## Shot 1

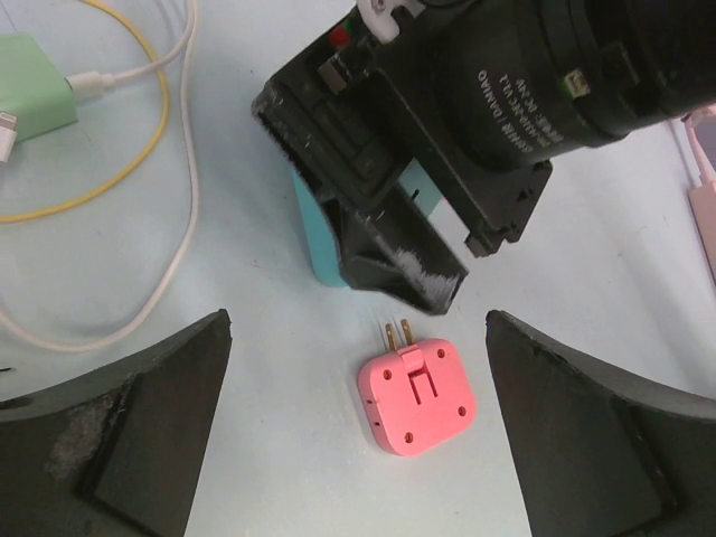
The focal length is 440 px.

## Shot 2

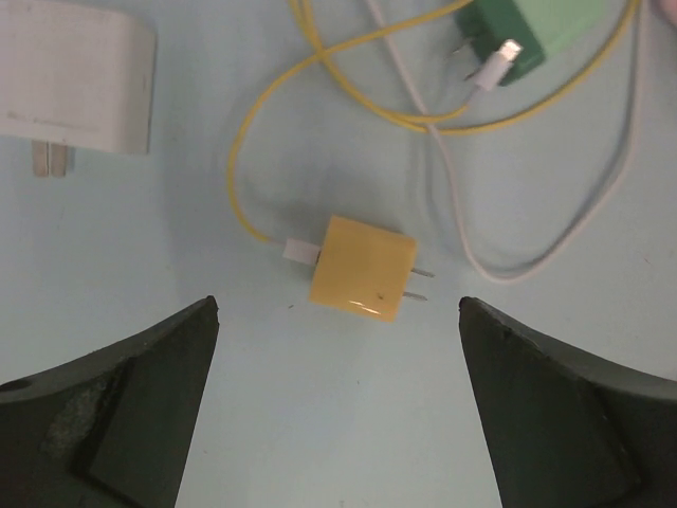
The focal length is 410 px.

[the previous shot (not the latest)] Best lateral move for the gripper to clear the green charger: right.
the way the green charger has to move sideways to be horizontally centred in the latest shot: left.
